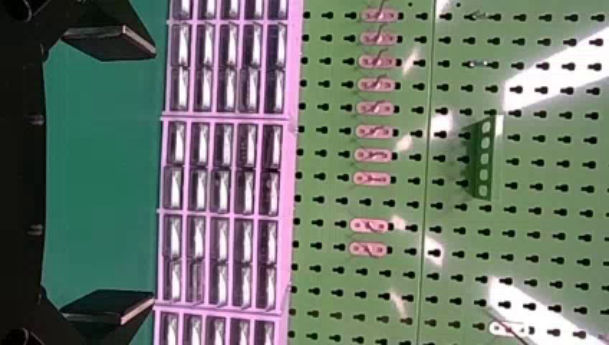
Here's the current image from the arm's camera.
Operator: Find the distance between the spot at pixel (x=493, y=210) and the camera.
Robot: about 63.8 cm
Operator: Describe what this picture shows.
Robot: A green pegboard with small pink pieces and a little green holder on it stands beside a pink-purple rack of shiny items, with dark gripper parts at the left edge.
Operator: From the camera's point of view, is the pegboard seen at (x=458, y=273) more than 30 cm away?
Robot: yes
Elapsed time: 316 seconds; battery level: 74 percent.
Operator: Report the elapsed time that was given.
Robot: The elapsed time is 316 seconds.
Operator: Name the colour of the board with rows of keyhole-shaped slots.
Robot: The board is green.
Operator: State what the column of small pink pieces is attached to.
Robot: The green pegboard.
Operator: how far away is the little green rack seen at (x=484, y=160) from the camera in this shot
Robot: about 59.9 cm
